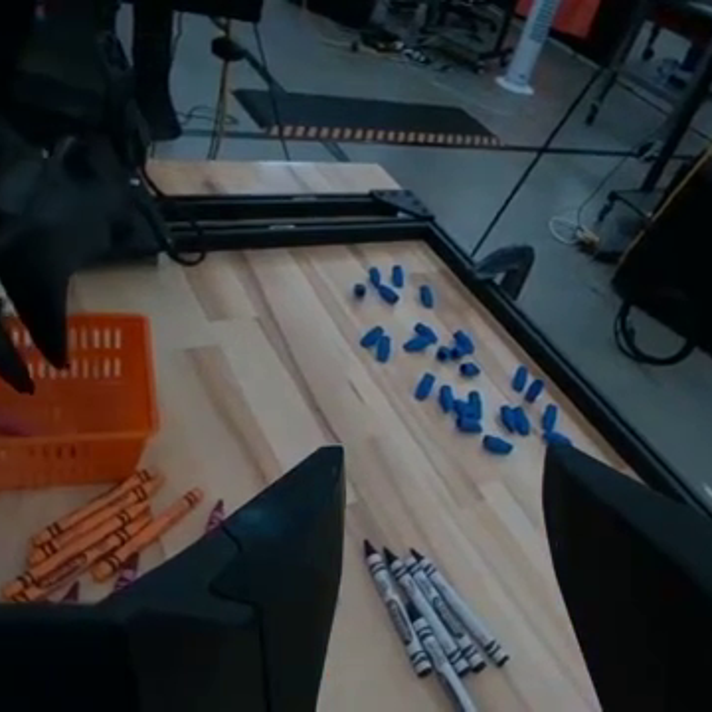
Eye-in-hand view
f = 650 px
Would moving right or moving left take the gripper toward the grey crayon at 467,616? right
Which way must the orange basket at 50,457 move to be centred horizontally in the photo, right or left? right
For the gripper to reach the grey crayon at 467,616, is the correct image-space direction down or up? down
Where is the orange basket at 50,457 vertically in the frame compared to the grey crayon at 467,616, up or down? up
